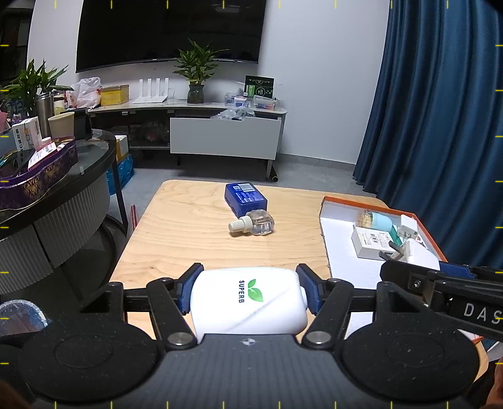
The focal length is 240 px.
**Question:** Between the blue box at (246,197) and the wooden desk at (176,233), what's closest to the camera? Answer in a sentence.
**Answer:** The wooden desk sits closer.

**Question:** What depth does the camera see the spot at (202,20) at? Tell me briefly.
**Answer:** 108.8 centimeters or so.

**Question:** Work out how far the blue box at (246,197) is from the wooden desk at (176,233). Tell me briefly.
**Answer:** roughly 14.2 centimeters

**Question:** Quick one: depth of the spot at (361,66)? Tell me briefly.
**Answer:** Roughly 130.8 centimeters.

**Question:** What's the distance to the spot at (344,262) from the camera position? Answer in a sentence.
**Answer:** It's roughly 35.5 centimeters from the lens.

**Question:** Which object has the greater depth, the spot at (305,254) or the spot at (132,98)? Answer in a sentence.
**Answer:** The spot at (132,98) is more distant.

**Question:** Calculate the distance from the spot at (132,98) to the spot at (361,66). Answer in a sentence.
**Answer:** My estimate is 165.4 centimeters.

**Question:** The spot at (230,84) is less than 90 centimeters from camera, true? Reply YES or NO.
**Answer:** NO

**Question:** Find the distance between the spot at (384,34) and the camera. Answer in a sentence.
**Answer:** The depth is 112.7 centimeters.

